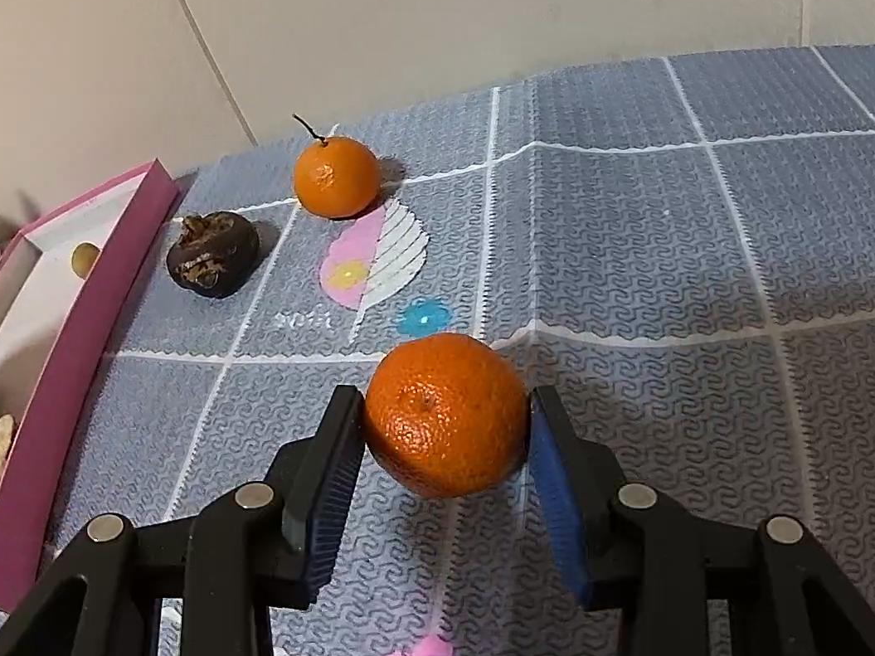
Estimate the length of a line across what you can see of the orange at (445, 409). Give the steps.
Actual span ≈ 3.7 cm
Edges: (445, 333), (445, 497)
Apparent span = 497 - 333 = 164 px
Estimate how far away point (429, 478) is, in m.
0.102
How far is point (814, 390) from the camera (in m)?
0.117
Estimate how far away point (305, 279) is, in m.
0.217
